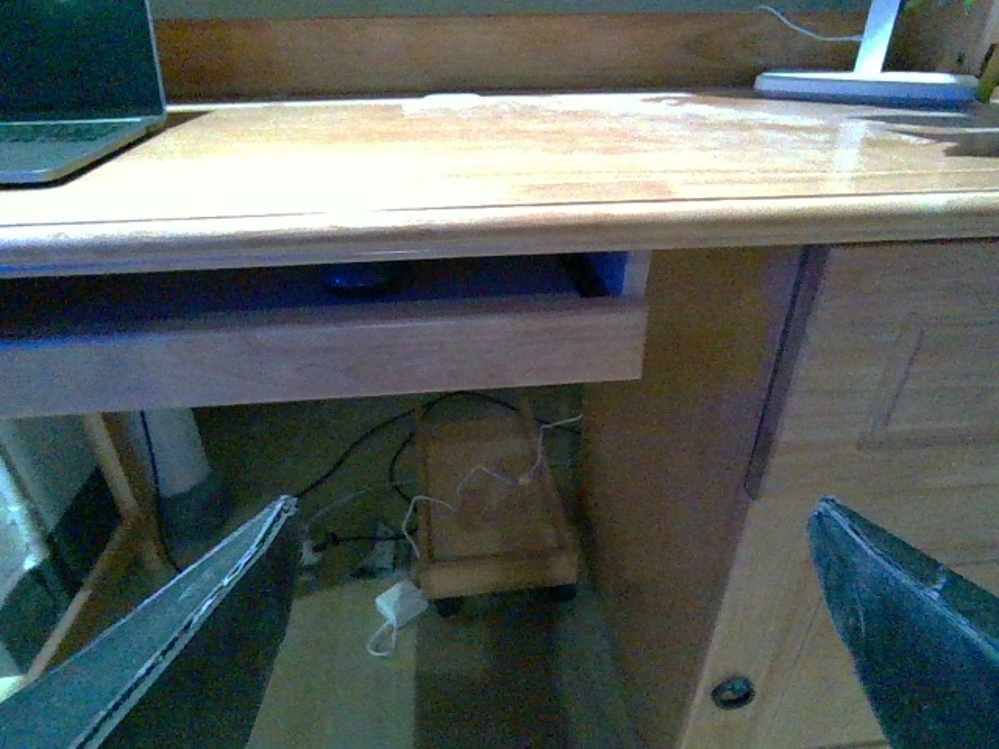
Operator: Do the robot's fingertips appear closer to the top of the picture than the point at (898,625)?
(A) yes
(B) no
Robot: A
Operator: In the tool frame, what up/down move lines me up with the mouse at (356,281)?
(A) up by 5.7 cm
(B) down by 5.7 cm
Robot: B
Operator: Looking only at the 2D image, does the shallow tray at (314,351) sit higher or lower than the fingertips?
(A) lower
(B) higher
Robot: B
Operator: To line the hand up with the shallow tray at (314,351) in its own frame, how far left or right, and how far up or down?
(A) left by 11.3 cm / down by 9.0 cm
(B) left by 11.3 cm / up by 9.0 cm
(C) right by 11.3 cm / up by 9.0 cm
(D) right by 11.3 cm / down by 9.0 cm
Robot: A
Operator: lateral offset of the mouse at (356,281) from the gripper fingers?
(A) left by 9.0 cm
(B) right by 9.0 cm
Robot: A
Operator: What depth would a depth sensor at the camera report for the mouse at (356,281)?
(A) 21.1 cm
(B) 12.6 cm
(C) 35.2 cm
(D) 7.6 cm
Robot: C
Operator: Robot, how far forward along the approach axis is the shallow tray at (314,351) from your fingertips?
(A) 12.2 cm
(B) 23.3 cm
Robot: B
